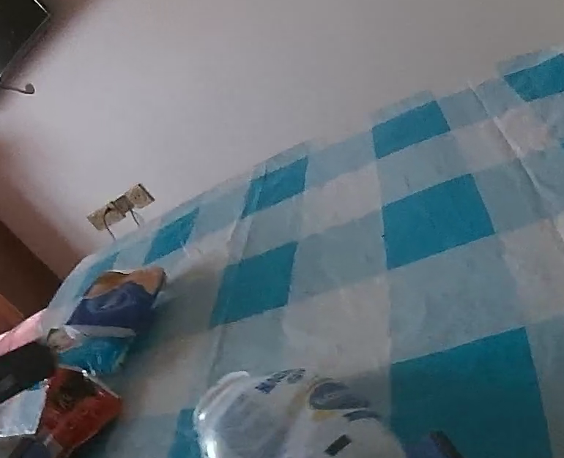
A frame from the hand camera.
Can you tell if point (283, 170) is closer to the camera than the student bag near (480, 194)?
no student bag in this image
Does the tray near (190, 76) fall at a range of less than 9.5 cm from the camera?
not in view
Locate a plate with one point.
can't see any plate
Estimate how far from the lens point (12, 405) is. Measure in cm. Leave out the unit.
33.9
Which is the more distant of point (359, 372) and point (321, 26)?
point (321, 26)
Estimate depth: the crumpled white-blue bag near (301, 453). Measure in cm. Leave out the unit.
12.2
